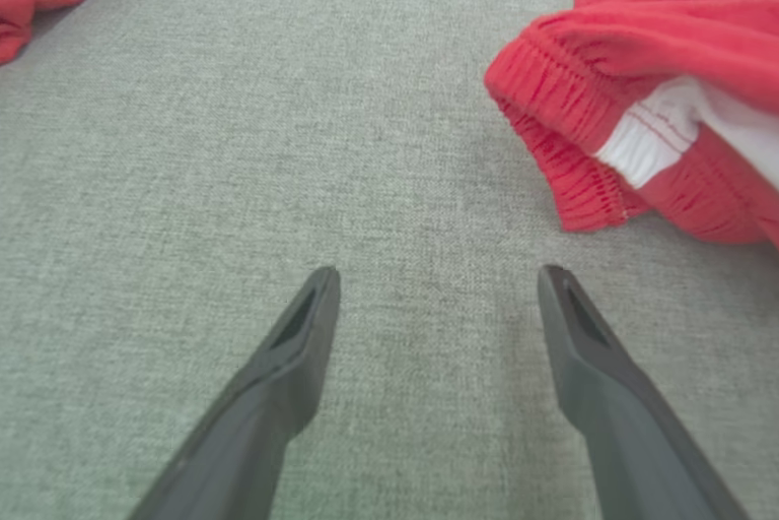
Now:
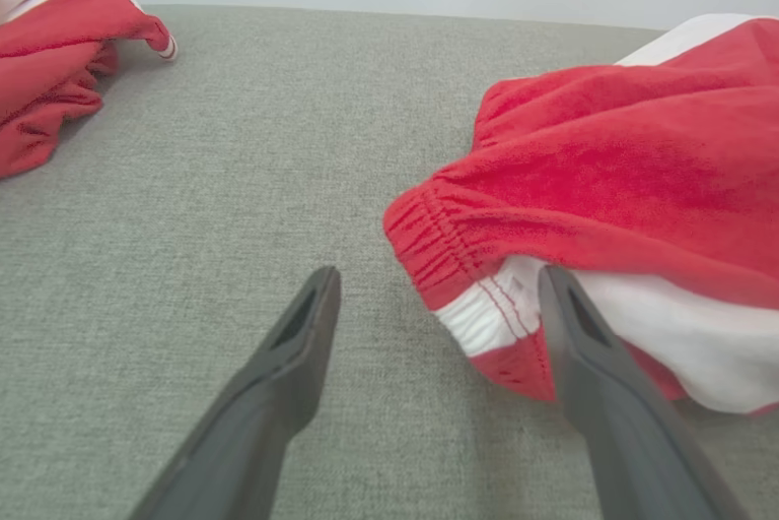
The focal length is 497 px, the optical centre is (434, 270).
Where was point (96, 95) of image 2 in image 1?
out of view
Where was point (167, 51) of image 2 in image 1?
out of view
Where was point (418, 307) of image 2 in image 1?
[455, 259]
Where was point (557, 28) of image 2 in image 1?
out of view
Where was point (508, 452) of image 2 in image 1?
[564, 453]
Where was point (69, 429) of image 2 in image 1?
[10, 386]
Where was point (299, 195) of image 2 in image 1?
[312, 111]
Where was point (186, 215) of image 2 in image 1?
[172, 128]
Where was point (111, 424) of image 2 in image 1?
[61, 383]
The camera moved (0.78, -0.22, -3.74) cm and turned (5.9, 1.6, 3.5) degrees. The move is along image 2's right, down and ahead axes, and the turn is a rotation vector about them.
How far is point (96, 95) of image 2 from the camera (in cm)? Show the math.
Match in image 1: out of view, so can't triangulate
Depth by eye ≈ 25.2 cm
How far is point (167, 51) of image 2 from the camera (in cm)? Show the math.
Match in image 1: out of view, so can't triangulate
Depth by eye ≈ 29.7 cm
